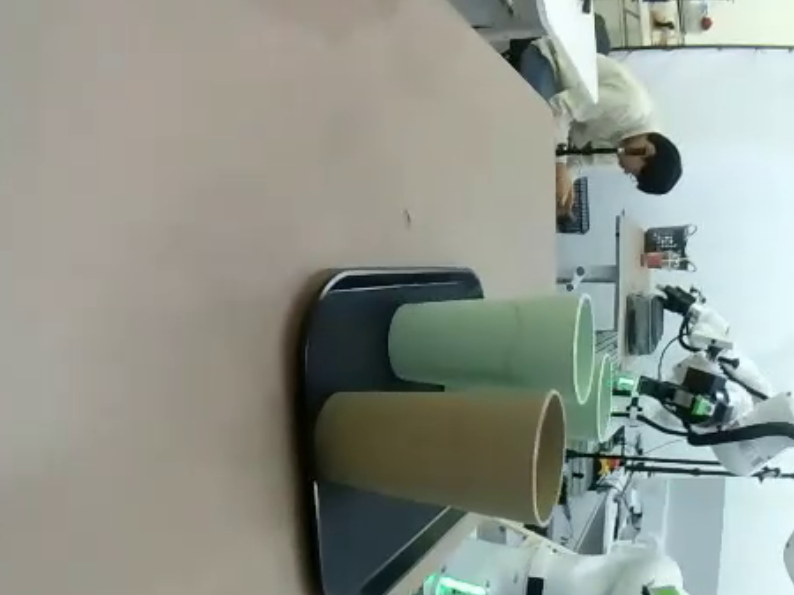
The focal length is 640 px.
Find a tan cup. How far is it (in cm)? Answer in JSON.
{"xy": [470, 451], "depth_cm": 37.8}
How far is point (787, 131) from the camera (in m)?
3.042
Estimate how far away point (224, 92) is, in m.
0.317
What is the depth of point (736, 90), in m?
3.043
